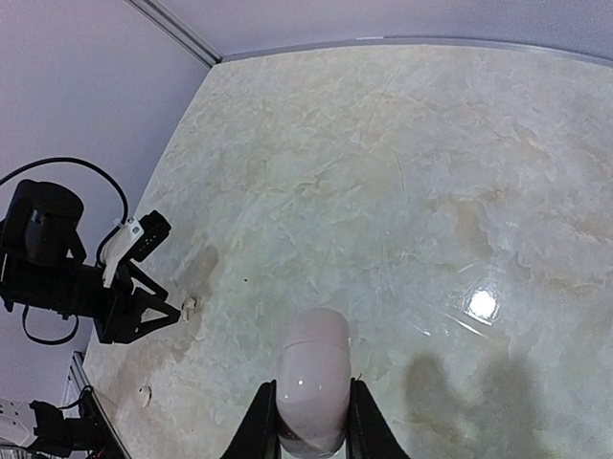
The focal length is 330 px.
Prompt: depth of the point at (145, 183)
Response: About 62.3 cm.

Prompt: What's the depth of the point at (467, 145) in this frame?
Response: That's 27.4 cm.

Prompt: In the actual world, the point at (456, 50) is how far from the point at (362, 385)?
Response: About 37.0 cm, straight-line.

Prompt: Say whether the point at (428, 193) sits closer to the lens than the point at (253, 416) does. Reply YES or NO.
Response: NO.

Prompt: What is the distance between the camera and the point at (456, 50)?
Response: About 31.1 cm.

